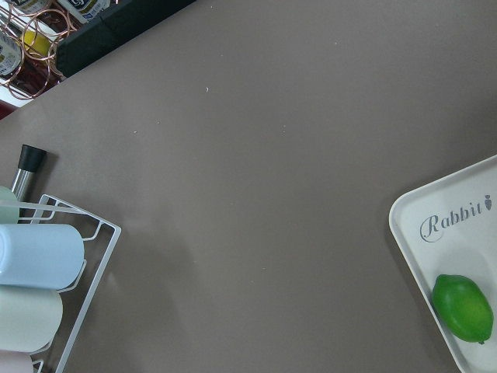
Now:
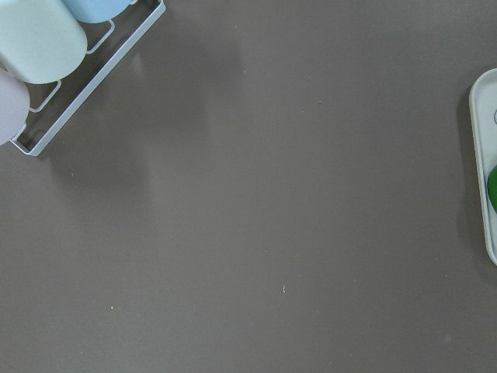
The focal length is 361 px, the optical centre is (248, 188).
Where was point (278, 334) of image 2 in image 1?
out of view
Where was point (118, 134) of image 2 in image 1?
[113, 344]
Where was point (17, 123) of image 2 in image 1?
out of view
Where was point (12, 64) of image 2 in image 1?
[10, 350]
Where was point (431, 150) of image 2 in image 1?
[373, 282]
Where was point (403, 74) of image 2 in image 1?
[325, 222]
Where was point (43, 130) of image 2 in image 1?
[58, 358]
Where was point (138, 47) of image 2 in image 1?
[109, 266]
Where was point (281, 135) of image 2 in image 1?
[240, 307]
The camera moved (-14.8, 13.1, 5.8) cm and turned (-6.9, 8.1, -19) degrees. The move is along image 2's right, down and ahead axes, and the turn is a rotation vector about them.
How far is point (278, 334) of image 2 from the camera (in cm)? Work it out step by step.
Same point in image 1: out of view, so can't triangulate
Depth ≈ 38.4 cm
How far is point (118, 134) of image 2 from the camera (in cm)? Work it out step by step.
Same point in image 1: (113, 344)
Lens distortion: small
With the camera's turn undone = (113, 344) rotated by (6.9, -8.1, 19) degrees = (19, 243)
Shift in y = 243 - 134 = 109 px
Pixels from centre = 243 - 188 = 55 px
Depth = (focal length × move down - pixels from centre × move ahead) / shift = (361 × 13.1 - 55 × 5.8) / 109 = (4729.1 - 319) / 109 = 4410.1 / 109 = 40.5 cm
